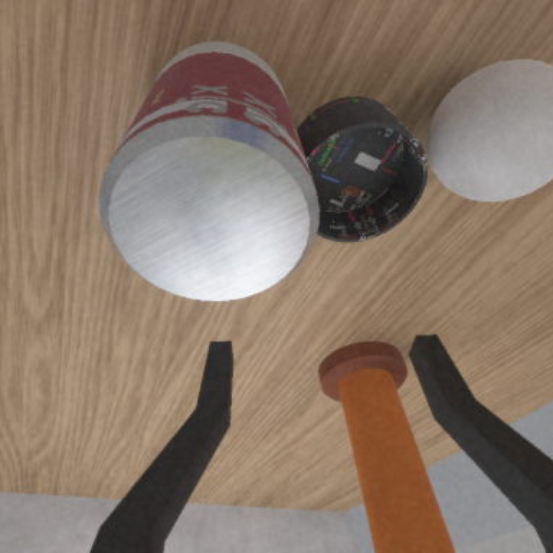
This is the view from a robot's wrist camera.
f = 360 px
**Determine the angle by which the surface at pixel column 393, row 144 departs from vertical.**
Approx. 89°.

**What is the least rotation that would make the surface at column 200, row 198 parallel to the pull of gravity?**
Approx. 90°.

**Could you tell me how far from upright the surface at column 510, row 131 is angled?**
Approx. 54°.

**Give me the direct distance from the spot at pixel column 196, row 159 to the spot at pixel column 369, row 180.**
Approx. 6 in.

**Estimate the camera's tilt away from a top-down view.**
Approx. 43°.

